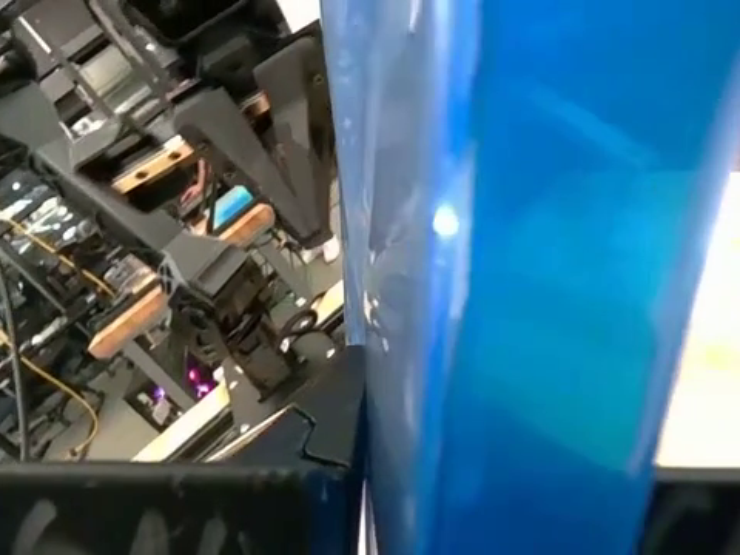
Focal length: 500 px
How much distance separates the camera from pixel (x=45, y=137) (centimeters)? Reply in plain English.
The camera is 42.9 cm from pixel (x=45, y=137).

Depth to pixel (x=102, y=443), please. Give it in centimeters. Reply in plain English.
It's about 306.6 cm away.

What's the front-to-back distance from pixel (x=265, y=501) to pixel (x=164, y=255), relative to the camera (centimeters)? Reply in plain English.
Approximately 40.9 cm.

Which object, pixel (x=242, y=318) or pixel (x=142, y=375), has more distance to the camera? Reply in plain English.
Pixel (x=142, y=375) sits farther back.

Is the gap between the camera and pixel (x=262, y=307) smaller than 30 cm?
No

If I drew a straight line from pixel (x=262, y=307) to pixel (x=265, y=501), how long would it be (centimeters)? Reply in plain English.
About 45.6 cm apart.

